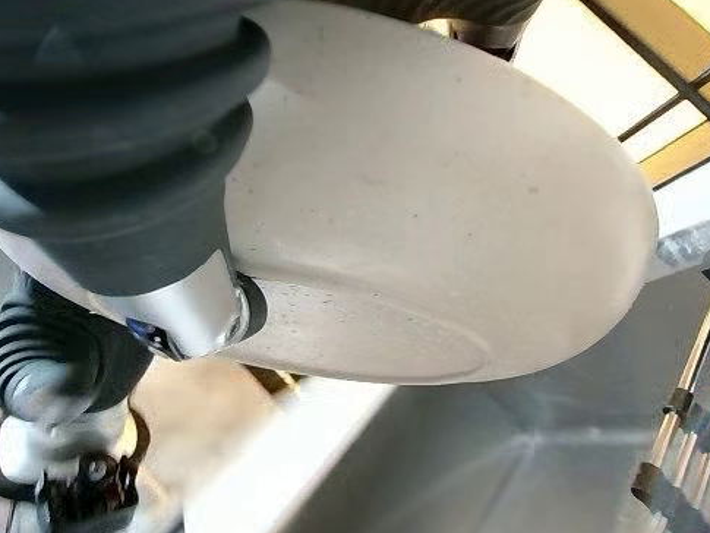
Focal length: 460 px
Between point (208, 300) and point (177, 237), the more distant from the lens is point (208, 300).
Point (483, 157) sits 9.0 cm from the camera.
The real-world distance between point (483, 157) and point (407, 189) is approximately 1.5 cm.
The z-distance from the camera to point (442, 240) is 9.6 cm.
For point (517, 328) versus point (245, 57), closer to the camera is point (245, 57).
